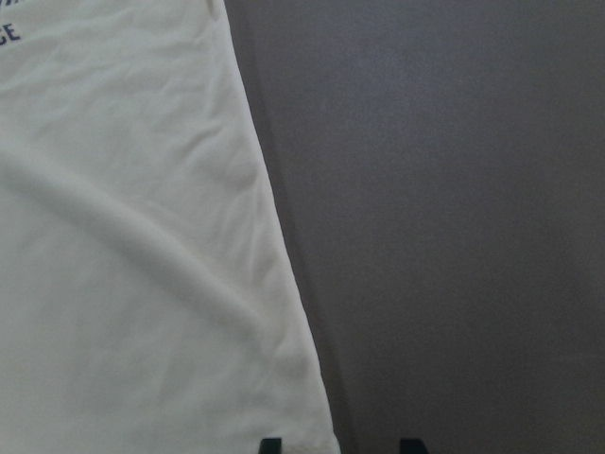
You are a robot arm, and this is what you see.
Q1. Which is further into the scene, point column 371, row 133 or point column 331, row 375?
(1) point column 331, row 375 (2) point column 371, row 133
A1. 2

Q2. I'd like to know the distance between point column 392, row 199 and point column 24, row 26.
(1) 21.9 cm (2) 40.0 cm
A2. 1

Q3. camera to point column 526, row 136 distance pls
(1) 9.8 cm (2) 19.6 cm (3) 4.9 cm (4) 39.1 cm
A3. 2

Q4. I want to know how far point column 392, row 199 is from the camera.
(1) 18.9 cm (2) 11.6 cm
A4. 1

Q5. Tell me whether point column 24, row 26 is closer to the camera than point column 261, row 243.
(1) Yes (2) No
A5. 2

